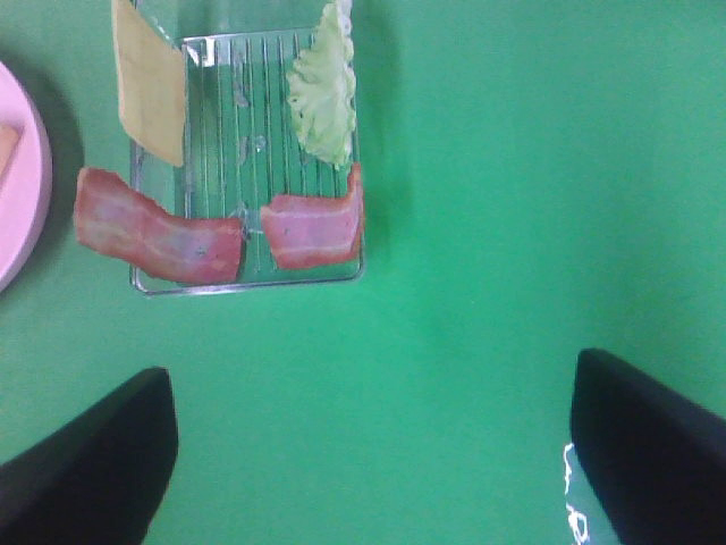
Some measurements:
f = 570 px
In this picture, how far from the camera is the spot at [682, 420]? I need it in centimetres. Tell me briefly. Answer: Estimated at 8.7 cm.
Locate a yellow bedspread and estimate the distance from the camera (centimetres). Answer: I can't find the yellow bedspread in this picture.
At which pixel can you see any bacon, and how far away, in centimetres? Answer: [314, 227], 36.8 cm
What's the z-distance of the spot at [82, 38] from the camera? I need it in centimetres. Tell me briefly. Answer: Around 39.7 cm.
